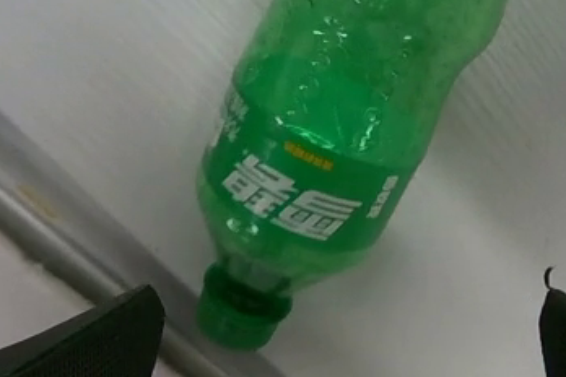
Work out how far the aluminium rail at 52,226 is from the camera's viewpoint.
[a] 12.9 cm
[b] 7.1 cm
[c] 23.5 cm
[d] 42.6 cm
[c]
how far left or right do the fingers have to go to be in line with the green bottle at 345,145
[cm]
0.2 cm left
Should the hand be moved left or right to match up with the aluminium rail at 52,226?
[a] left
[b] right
[a]
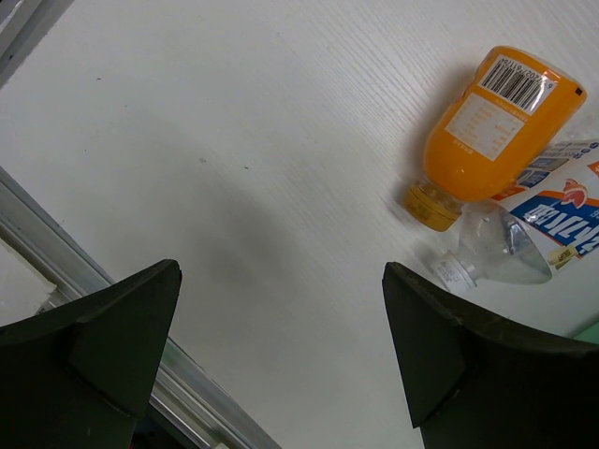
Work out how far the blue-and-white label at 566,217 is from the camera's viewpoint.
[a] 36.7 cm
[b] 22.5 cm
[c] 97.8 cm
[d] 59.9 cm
[b]
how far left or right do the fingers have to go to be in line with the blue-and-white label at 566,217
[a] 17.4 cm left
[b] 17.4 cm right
[b]
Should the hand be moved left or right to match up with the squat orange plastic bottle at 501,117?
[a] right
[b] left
[a]
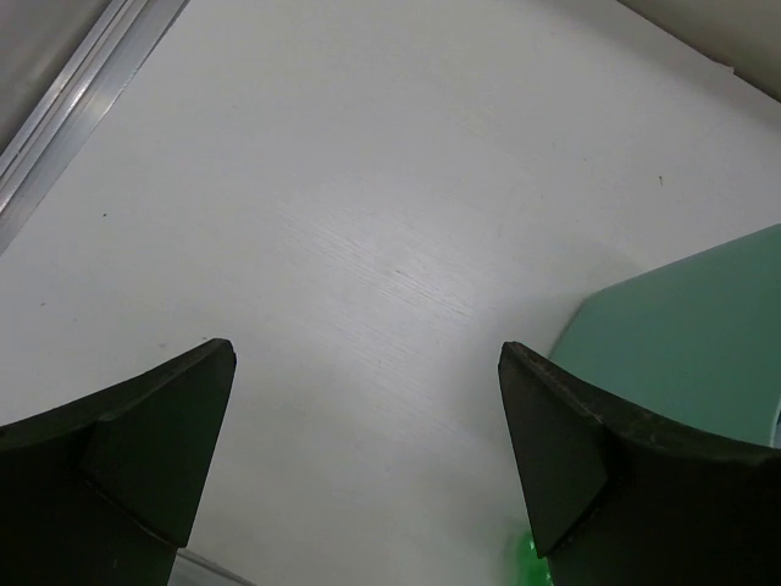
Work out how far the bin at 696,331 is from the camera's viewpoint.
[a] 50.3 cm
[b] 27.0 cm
[b]
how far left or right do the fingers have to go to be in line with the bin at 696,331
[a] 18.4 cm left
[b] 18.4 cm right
[b]
